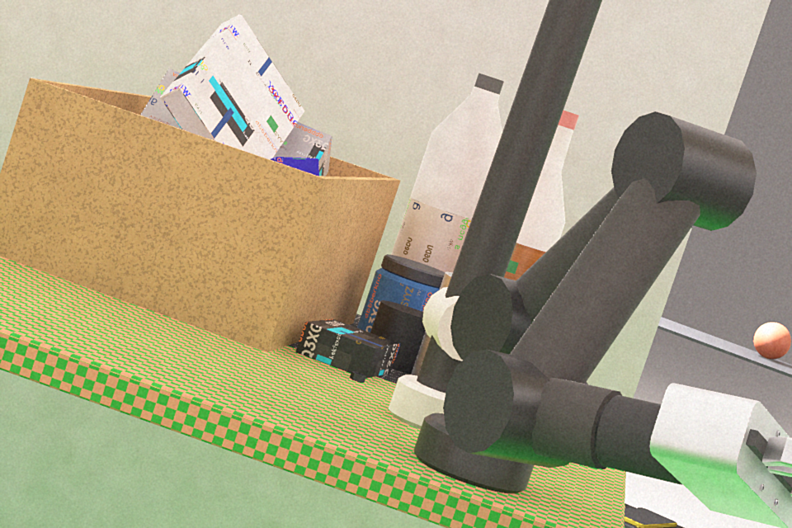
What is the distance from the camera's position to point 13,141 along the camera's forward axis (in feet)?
6.17

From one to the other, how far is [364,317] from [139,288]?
335mm

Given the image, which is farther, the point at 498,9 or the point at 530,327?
the point at 498,9

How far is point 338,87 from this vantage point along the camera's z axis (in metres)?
2.58

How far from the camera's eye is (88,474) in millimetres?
2653

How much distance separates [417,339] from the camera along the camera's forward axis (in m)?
2.00

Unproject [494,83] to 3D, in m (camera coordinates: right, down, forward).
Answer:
(0.110, -0.200, 2.207)

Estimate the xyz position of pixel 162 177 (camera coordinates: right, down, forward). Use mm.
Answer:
(-219, -81, 1856)

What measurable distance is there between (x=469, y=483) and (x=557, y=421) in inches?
8.25

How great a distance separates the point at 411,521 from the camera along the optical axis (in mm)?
2603

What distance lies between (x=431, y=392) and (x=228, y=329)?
0.24 metres

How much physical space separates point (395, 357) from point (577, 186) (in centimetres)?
66.6

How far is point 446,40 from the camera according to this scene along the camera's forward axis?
8.402 ft

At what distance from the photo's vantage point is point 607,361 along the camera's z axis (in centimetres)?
256.0

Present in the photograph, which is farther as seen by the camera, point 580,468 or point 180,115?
point 180,115

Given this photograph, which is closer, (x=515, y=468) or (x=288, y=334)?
(x=515, y=468)

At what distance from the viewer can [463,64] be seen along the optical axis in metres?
2.56
